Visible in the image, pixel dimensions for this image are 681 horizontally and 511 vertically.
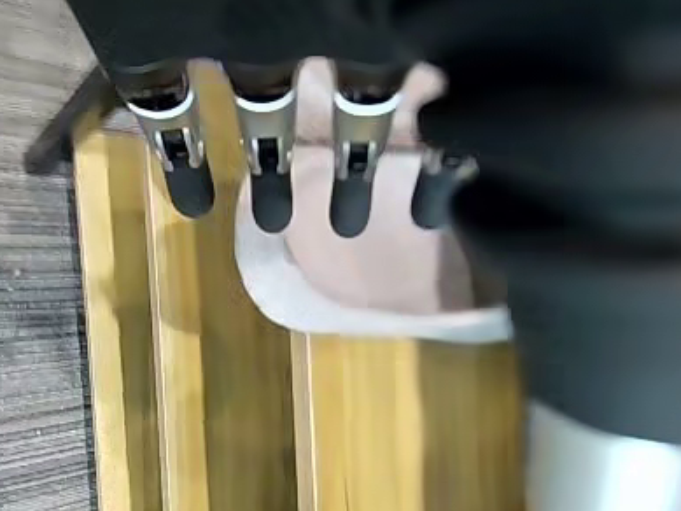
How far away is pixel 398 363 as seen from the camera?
0.302 m

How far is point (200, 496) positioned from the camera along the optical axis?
0.396 meters

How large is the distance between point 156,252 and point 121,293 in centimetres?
17.9

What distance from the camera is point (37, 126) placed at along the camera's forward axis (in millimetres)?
600

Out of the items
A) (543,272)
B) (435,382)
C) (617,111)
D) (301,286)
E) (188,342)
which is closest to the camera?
(617,111)

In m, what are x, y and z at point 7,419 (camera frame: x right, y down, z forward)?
(-0.348, 0.172, 0.562)

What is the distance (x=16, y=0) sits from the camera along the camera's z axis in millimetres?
597

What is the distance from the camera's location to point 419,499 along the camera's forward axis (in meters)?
0.299

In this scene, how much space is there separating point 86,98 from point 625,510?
0.445 meters

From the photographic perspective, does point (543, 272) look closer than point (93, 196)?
Yes

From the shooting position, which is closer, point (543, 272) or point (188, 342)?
point (543, 272)

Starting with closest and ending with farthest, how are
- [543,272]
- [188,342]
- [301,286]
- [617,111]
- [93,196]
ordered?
[617,111]
[543,272]
[301,286]
[188,342]
[93,196]

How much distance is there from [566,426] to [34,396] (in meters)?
0.618

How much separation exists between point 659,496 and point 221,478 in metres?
0.365

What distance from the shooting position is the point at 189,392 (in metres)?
0.398

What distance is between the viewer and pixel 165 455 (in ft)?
1.274

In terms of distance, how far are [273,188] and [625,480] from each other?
4.36 inches

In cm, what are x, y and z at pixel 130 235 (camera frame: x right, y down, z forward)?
(-20.9, -1.8, 55.2)

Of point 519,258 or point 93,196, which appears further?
point 93,196

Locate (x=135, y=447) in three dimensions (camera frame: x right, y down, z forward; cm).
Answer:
(-20.8, 19.6, 54.1)

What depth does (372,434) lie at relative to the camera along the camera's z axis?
0.286 metres

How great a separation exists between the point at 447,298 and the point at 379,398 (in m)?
0.067

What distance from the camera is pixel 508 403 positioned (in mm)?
352
